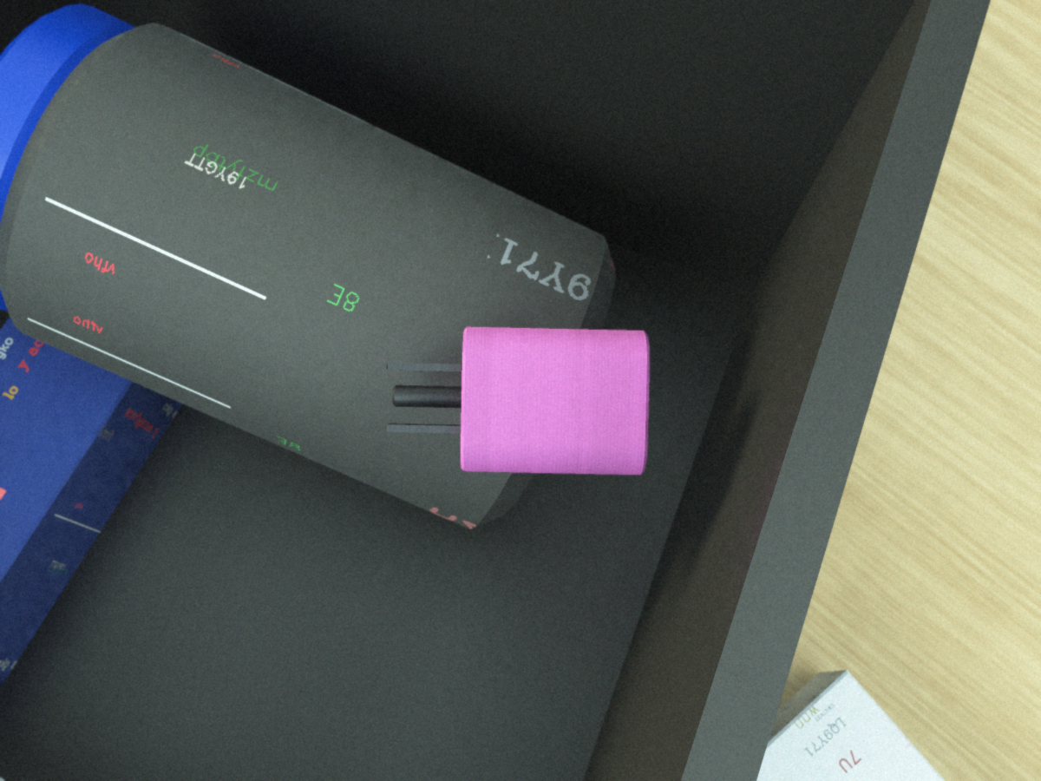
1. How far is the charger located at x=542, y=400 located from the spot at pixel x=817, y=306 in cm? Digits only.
5
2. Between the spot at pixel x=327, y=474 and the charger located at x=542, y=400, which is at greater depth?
spot at pixel x=327, y=474
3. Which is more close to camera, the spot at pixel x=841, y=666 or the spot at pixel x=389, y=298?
spot at pixel x=389, y=298
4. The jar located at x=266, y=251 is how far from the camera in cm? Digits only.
22
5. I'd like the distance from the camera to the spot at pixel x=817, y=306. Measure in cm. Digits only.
17
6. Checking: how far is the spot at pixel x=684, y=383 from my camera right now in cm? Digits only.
33
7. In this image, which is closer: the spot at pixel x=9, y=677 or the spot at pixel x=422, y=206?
spot at pixel x=422, y=206
